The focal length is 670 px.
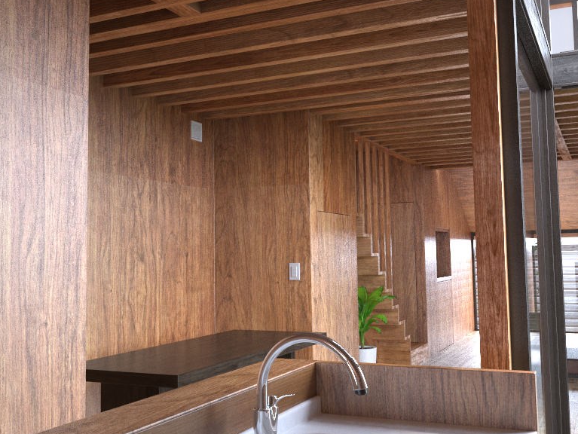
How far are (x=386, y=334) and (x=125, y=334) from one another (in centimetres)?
351

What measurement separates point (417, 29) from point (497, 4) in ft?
2.99

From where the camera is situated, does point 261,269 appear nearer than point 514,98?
No

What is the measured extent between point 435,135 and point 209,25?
330cm

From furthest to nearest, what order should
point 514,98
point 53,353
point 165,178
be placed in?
point 165,178, point 514,98, point 53,353

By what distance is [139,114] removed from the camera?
4.50 metres

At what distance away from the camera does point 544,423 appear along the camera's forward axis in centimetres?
342

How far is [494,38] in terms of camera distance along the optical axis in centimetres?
238

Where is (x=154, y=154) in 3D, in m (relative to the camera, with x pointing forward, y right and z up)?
(4.63, -0.93, 0.43)

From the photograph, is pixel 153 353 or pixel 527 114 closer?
pixel 527 114

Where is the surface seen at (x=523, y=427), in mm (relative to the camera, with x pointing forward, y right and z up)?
(1555, 547, -491)

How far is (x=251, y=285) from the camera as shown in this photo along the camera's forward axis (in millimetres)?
5117

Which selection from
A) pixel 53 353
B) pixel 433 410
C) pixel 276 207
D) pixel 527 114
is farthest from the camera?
pixel 276 207

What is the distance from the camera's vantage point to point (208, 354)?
3520 mm

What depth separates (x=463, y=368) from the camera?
1.63 m

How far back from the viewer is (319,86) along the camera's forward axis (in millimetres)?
4461

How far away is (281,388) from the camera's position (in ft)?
5.26

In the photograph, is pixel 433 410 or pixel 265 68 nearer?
pixel 433 410

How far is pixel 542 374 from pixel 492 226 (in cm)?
149

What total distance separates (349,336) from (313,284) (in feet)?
2.81

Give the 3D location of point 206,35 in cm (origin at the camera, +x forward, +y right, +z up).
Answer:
(323, -40, 88)

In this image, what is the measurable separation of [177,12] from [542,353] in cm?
249

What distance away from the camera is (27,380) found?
1984 mm
